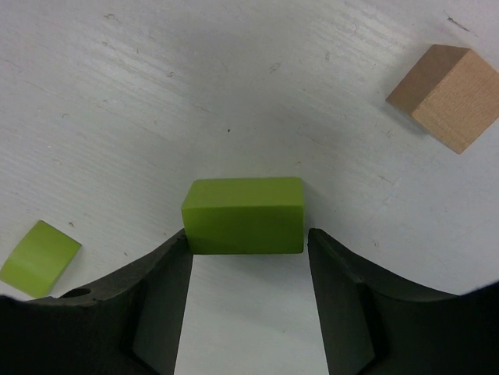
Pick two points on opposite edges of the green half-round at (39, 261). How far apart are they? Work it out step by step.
Real span: about 2.6 cm
Endpoints: (17, 245), (59, 275)
Span in the image = sqrt((59 - 17)^2 + (275 - 245)^2) = 52 px
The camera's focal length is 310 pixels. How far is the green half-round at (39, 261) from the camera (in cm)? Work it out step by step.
Distance = focal length * real span / span in the image = 310 * 2.6 / 52 = 15.5 cm
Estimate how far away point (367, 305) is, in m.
0.073
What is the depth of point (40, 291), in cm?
17.1
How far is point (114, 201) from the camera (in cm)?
15.4
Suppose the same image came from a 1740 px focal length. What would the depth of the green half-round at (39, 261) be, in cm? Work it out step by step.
Distance = focal length * real span / span in the image = 1740 * 2.6 / 52 = 87.0 cm
